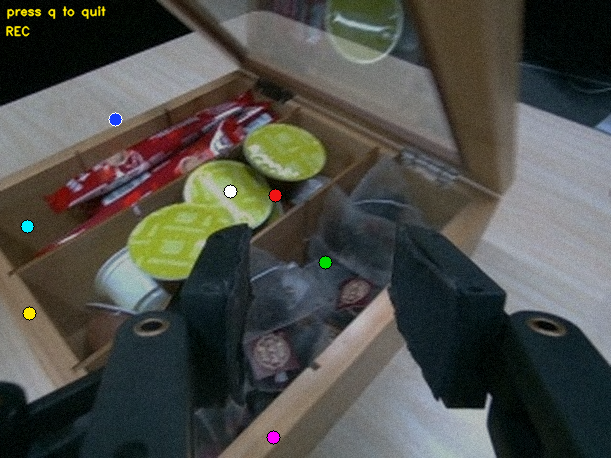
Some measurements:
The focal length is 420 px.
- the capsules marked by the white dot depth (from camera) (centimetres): 24.8
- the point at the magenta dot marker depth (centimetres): 15.2
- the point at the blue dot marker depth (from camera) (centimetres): 42.1
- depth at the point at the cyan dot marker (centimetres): 26.0
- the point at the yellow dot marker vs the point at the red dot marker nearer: point at the yellow dot marker
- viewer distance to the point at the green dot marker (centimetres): 23.3
